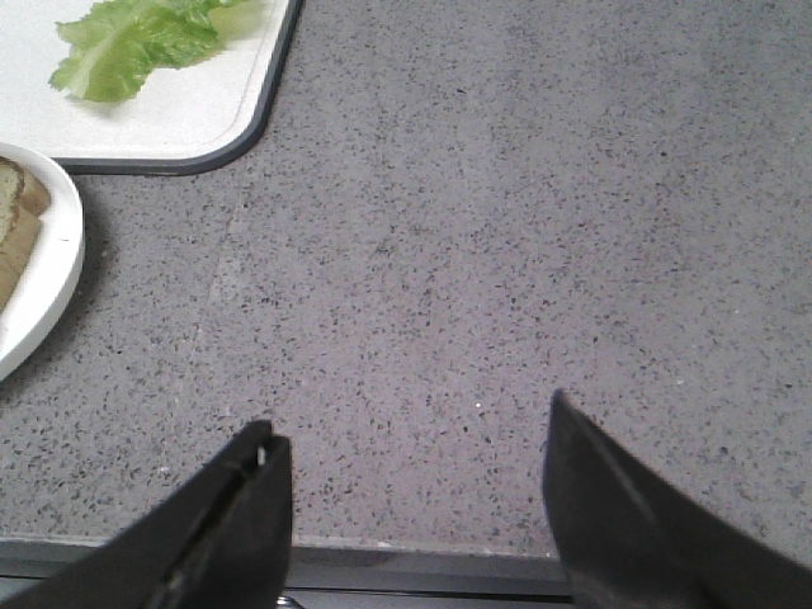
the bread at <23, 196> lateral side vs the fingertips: left
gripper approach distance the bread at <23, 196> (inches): 8.8
